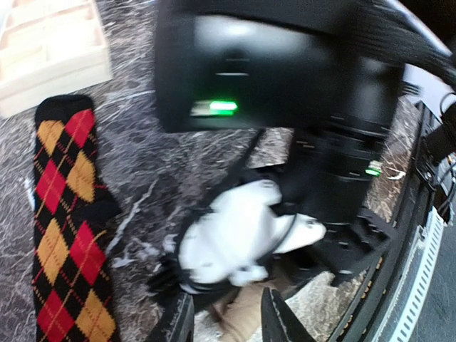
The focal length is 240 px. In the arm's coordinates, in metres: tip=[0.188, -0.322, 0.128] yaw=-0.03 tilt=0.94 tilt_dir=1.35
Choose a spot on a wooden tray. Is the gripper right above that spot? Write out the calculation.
Wooden tray: pixel (54, 50)
Spot straight below the gripper: (217, 300)
Offset right in the image ~ -0.231 m
Offset up in the image ~ 0.295 m
Image right, in the arm's axes = (cos(yaw), sin(yaw)) = (cos(-0.03), sin(-0.03)) = (1.000, -0.030)
Image up, in the arm's axes = (-sin(yaw), cos(yaw)) = (0.030, 1.000)
Move = offset right * image right + offset up * image up = -0.231 * (1.000, -0.030) + 0.295 * (0.030, 1.000) = (-0.222, 0.302) m
New position = tip + move = (0.188, -0.322) + (-0.222, 0.302) = (-0.034, -0.020) m
Length of the move = sqrt((-0.222)**2 + 0.302**2) = 0.375 m
Lined up (within 0.02 m)? 0.375 >= 0.02, so no
